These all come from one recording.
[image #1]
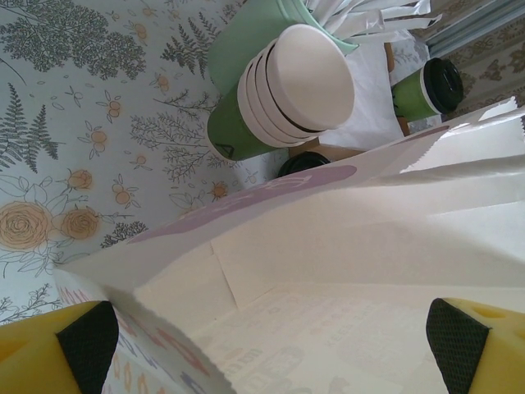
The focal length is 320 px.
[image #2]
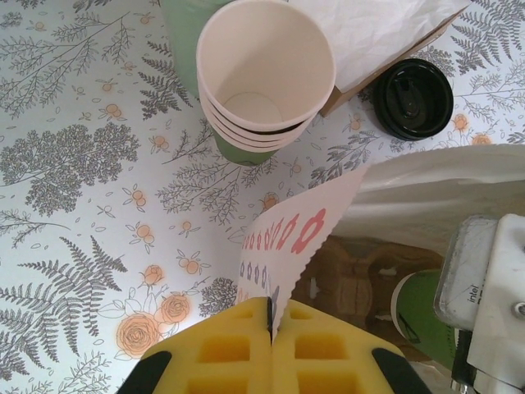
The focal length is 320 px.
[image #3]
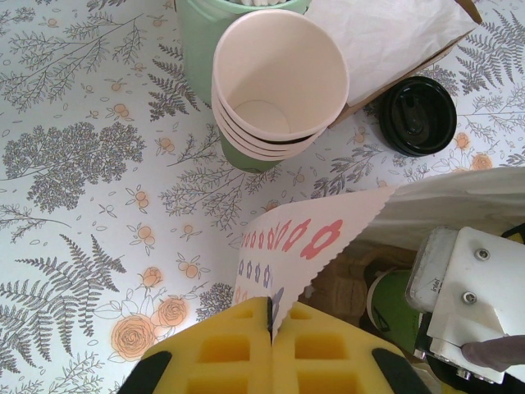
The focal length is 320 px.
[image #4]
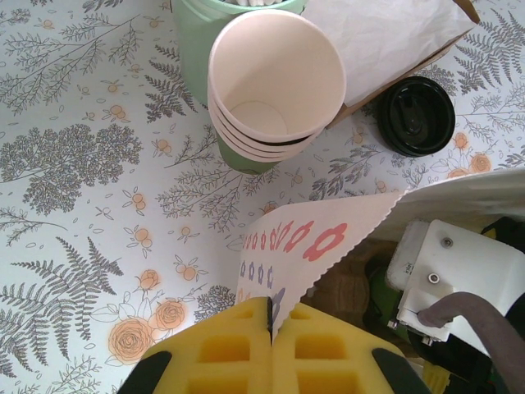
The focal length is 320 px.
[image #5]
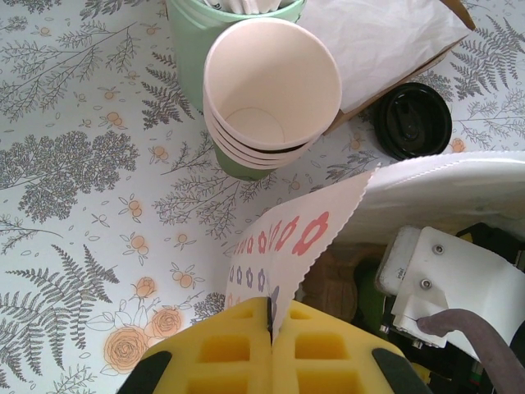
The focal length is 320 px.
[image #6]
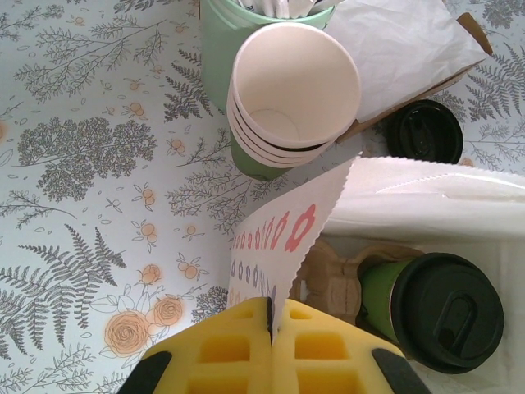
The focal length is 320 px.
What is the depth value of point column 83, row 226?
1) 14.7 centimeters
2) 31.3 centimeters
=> 2
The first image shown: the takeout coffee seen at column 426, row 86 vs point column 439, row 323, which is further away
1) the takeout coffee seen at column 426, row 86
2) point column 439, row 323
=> 1
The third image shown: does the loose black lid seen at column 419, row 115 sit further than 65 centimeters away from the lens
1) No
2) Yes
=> 1
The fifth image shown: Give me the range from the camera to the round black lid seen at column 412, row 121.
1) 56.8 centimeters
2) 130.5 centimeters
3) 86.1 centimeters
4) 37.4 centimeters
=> 4
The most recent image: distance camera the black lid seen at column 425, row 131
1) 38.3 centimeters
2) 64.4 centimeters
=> 1
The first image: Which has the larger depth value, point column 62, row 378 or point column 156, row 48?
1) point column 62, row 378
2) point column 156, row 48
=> 2
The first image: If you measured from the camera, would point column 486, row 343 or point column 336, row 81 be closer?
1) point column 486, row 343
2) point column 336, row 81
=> 1
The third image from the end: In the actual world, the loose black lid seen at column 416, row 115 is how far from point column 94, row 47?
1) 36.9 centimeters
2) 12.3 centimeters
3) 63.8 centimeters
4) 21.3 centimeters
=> 1
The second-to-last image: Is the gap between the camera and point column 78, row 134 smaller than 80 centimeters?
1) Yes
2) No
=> 1
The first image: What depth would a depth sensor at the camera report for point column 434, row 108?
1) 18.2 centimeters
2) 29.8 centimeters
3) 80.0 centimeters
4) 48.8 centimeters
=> 4
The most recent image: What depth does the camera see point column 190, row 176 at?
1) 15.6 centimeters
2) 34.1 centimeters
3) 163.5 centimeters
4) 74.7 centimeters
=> 2
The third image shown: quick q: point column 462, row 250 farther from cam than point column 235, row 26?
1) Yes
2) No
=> 2
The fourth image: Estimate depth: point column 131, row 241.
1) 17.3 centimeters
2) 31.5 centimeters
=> 2
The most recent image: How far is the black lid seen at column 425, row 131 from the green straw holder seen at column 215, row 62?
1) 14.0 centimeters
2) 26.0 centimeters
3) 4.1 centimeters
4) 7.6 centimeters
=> 2
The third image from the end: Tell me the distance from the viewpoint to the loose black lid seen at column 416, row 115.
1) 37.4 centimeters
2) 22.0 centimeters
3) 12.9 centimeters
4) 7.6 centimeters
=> 1
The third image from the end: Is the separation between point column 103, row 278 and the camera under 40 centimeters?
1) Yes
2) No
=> 1
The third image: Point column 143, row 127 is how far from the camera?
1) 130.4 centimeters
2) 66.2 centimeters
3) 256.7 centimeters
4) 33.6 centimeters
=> 4
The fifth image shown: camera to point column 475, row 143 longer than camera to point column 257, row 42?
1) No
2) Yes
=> 2
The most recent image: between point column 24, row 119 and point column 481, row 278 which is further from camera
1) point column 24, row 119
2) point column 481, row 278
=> 1
